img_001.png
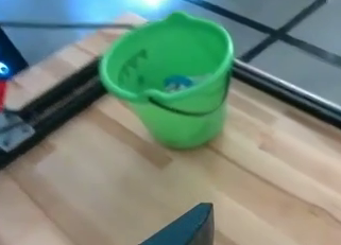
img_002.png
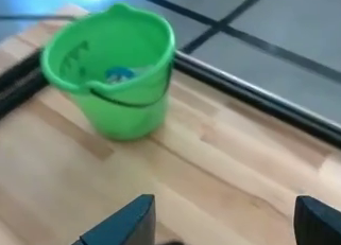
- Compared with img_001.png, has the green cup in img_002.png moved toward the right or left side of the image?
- Left.
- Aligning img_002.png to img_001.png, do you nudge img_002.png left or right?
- Right.
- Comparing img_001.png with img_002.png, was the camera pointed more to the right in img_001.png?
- No.
